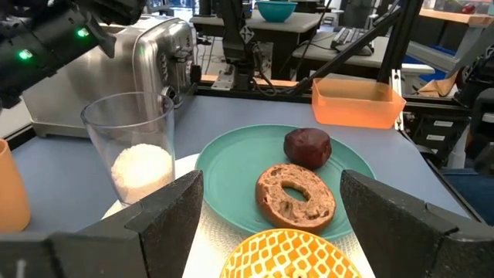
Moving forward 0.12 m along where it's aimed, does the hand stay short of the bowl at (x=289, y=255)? no
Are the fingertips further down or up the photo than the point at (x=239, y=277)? The fingertips are further up in the photo.
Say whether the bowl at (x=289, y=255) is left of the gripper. no
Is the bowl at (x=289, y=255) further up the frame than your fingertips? No.
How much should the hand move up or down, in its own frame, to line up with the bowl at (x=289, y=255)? Just 0.121 m down.
